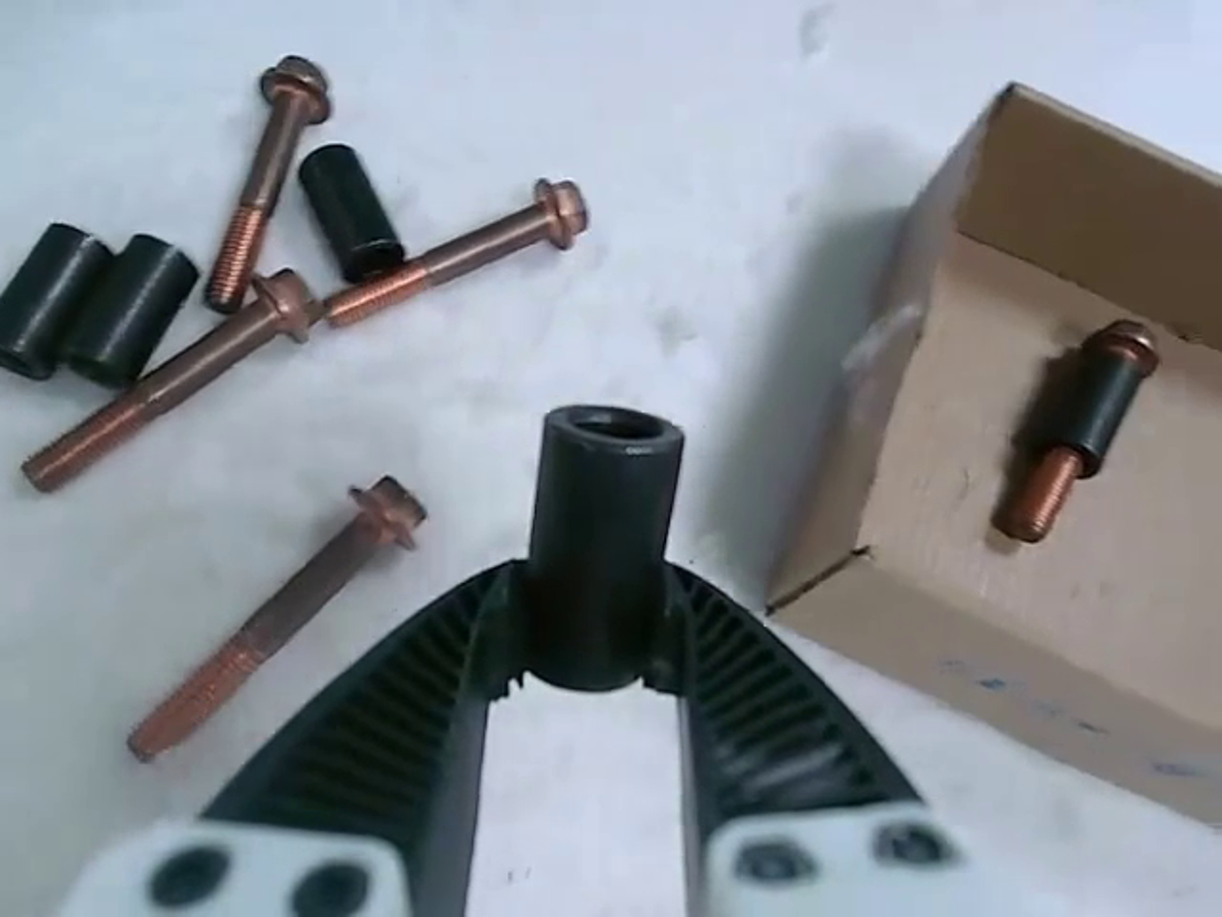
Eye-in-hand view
how wide the black cylindrical sleeve is? Roughly is fine. 2 cm.
The black cylindrical sleeve — real length? Roughly is fine. 4 cm.
